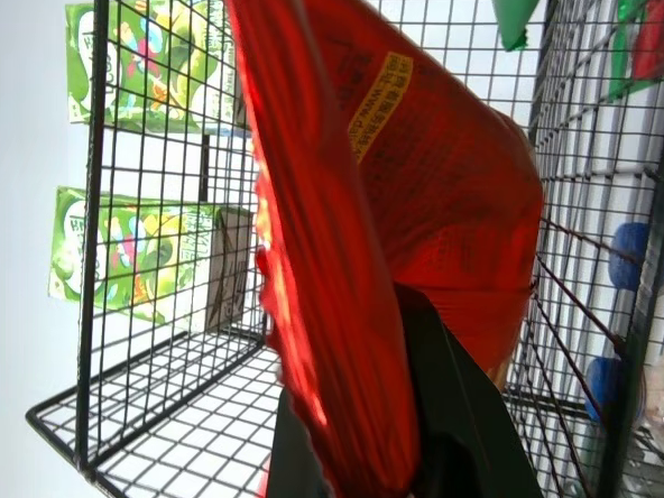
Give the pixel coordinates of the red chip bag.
x=420, y=199

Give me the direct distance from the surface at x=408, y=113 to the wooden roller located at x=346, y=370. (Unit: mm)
no wooden roller in view

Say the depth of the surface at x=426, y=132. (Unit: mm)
95

